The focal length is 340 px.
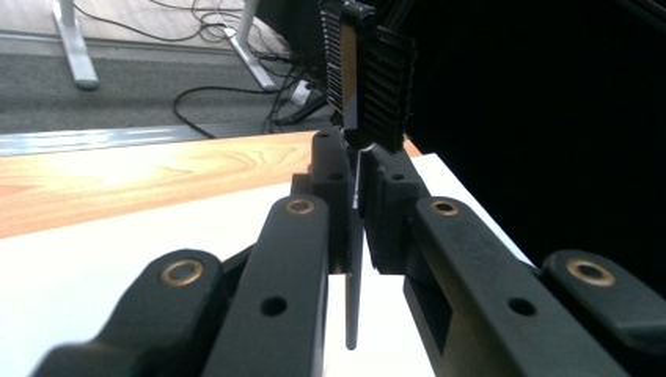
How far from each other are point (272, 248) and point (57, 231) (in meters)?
0.279

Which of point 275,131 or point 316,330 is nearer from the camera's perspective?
point 316,330

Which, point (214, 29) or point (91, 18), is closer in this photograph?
point (91, 18)

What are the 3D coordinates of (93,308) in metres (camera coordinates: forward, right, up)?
(0.236, -0.168, -0.084)

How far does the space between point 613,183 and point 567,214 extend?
0.501ft

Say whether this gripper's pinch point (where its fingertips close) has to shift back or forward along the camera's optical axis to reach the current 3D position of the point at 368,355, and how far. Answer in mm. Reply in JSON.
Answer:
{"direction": "forward", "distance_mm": 199}

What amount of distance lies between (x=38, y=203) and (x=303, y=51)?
1.833 metres

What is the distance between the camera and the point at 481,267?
61mm

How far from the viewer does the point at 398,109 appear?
8.2 centimetres

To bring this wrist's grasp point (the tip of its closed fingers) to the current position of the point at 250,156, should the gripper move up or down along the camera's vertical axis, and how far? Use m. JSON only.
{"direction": "up", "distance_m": 0.037}

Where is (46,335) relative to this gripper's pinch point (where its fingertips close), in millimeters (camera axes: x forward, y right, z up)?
(108, -188, -98)

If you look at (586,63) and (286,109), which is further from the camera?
(286,109)

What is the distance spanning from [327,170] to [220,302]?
0.151ft

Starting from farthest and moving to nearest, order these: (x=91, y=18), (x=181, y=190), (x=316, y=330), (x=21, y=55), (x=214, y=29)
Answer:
(x=214, y=29) → (x=91, y=18) → (x=21, y=55) → (x=181, y=190) → (x=316, y=330)

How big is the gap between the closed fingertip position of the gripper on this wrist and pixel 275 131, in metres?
1.500

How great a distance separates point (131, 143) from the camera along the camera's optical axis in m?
1.159

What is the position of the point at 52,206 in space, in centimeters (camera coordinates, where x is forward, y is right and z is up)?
(29.1, -24.1, -1.5)

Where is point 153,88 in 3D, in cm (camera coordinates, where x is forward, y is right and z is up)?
(139.2, -73.9, 41.1)

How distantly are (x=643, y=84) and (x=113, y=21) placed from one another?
79.37 inches

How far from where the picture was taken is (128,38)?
1529mm

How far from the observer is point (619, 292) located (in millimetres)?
57

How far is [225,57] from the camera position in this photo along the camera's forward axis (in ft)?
5.889

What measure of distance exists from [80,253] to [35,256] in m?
0.026

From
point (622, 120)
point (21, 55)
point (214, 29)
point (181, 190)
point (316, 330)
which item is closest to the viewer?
point (316, 330)

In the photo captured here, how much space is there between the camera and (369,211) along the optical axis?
10.0 cm

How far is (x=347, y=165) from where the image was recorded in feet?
0.319

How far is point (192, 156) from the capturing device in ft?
1.303
